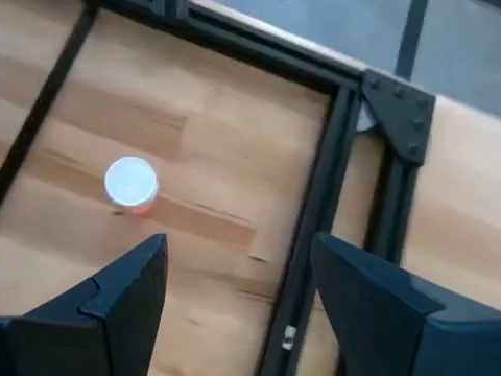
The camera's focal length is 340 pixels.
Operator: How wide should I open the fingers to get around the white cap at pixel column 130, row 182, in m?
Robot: approx. 0.027 m
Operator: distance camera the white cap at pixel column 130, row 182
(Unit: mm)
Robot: approx. 180 mm
